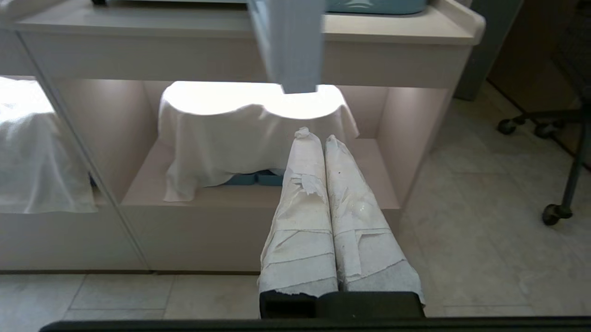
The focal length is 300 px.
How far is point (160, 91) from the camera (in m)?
1.00
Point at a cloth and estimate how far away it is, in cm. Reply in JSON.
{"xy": [228, 122], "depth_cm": 78.9}
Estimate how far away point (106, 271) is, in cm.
110.0
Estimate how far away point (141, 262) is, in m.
1.05
